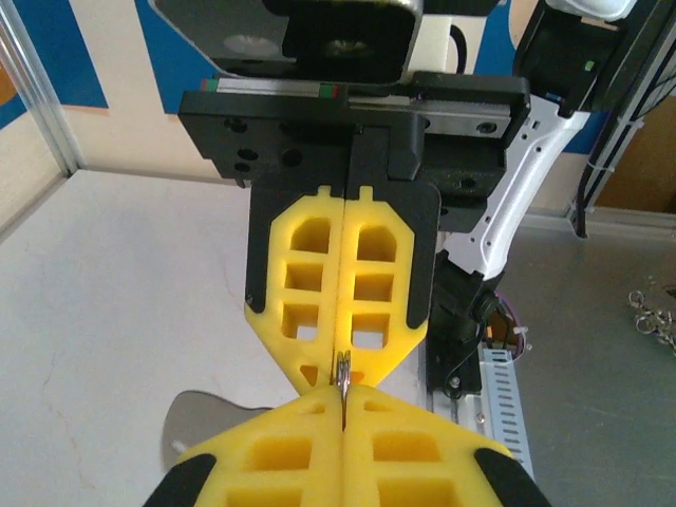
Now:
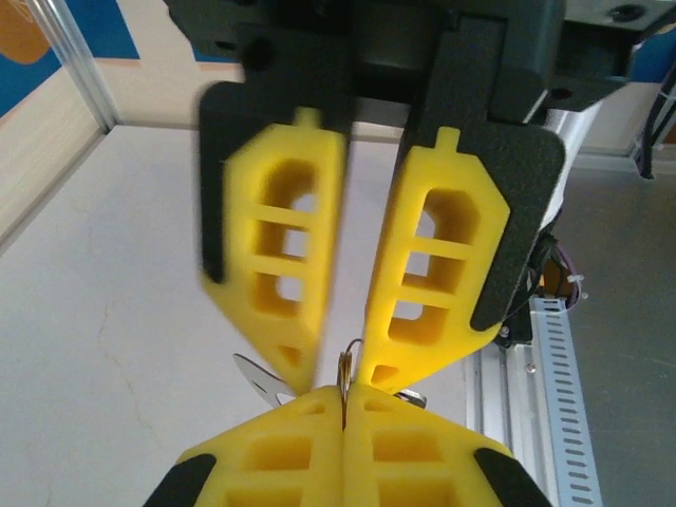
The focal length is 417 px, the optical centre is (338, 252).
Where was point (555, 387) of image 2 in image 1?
[502, 436]
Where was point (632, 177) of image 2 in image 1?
[569, 236]
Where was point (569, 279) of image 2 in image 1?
[515, 330]
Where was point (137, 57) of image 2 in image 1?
[106, 107]
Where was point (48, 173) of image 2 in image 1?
[1, 216]
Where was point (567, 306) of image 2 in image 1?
[513, 357]
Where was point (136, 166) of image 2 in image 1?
[97, 211]
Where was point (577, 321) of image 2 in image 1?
[522, 371]
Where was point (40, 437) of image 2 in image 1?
out of view
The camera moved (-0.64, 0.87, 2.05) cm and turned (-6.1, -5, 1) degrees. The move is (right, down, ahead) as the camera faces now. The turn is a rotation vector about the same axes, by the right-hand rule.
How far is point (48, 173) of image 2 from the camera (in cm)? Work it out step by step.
In image 1: (1, 216)
Lens distortion: small
Corrected for the turn = (1, 216) rotated by (6.1, 5, -1) degrees = (52, 180)
Parallax in y = 180 - 173 = 7 px, too small to triangulate
Depth ≈ 76.3 cm
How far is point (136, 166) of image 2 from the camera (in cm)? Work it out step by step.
In image 1: (97, 211)
Lens distortion: small
Corrected for the turn = (97, 211) rotated by (6.1, 5, -1) degrees = (139, 172)
Parallax in y = 172 - 166 = 6 px, too small to triangulate
Depth ≈ 77.0 cm
